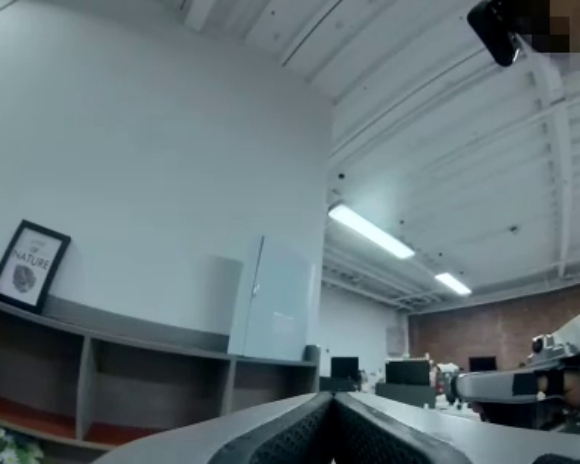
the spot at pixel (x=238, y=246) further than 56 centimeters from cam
Yes

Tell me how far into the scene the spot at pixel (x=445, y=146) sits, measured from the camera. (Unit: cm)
162.1 centimeters

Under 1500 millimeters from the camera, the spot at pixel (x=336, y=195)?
No

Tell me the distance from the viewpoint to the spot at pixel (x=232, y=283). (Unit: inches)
27.0 inches

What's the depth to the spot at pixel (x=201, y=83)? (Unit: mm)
940 millimeters

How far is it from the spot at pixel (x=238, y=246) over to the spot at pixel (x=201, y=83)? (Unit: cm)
76.0 centimeters

